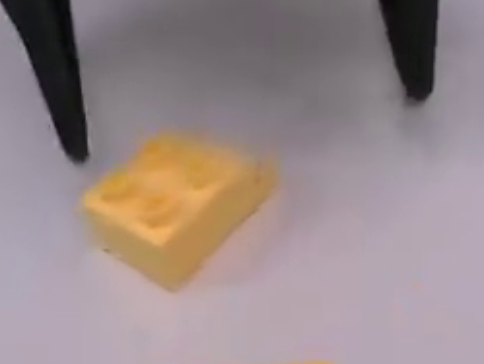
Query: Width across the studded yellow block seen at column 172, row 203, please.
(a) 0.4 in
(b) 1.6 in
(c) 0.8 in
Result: (b) 1.6 in
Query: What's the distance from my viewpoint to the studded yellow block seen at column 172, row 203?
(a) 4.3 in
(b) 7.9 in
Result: (b) 7.9 in
